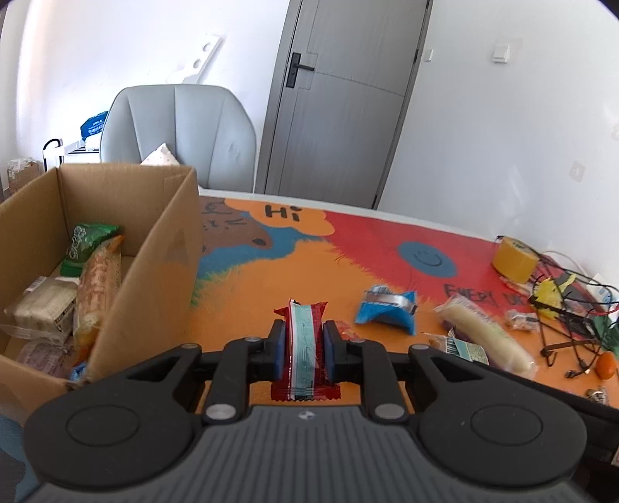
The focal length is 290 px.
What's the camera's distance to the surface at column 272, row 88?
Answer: 1.51 m
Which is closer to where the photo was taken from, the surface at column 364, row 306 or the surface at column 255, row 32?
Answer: The surface at column 364, row 306
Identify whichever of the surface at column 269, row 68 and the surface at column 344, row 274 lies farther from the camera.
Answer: The surface at column 269, row 68
